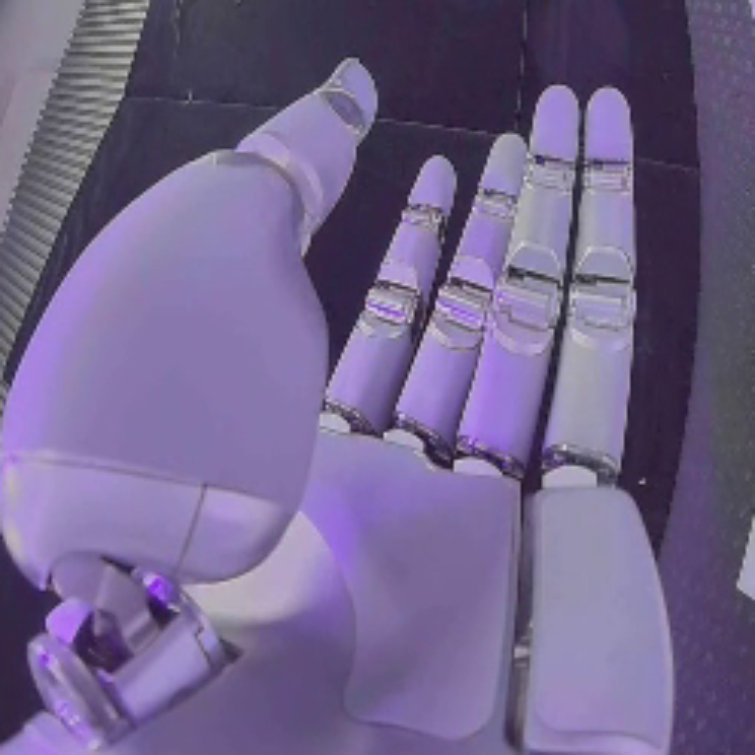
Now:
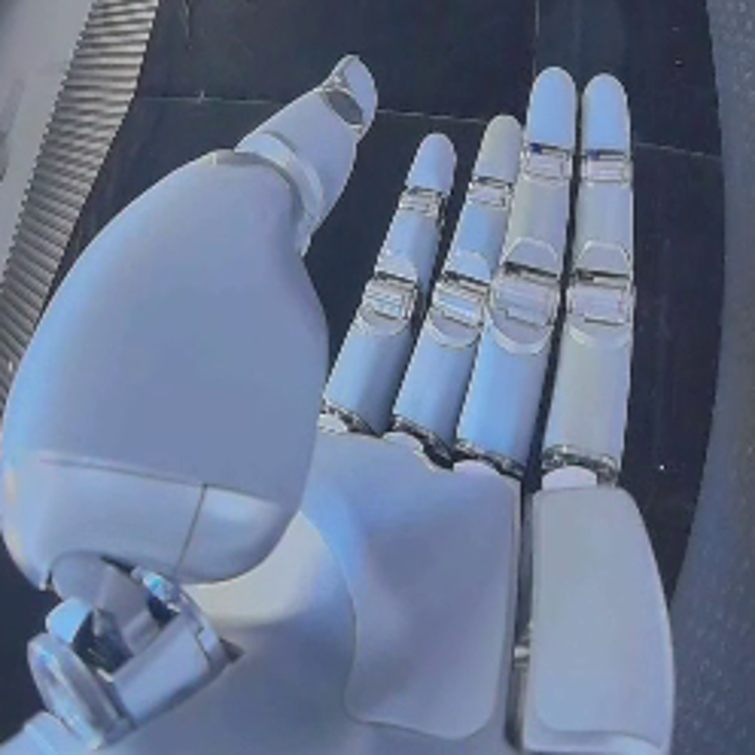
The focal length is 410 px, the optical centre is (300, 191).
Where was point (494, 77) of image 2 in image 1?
[489, 85]
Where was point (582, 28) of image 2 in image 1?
[571, 39]
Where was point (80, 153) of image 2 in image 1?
[70, 152]
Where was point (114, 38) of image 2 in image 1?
[105, 37]
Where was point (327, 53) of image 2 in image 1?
[319, 57]
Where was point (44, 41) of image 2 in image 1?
[36, 38]
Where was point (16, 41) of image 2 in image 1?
[8, 37]
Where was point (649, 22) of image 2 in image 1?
[638, 35]
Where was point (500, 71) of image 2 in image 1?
[494, 80]
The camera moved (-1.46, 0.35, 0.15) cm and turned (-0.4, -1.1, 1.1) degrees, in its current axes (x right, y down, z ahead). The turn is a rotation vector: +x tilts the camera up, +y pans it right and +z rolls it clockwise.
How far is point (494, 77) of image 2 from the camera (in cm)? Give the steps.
Same point in image 1: (489, 85)
Lens distortion: too large to triangulate
Depth ≈ 64.9 cm
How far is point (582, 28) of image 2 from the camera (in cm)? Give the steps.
Same point in image 1: (571, 39)
Lens distortion: too large to triangulate
Depth ≈ 59.1 cm
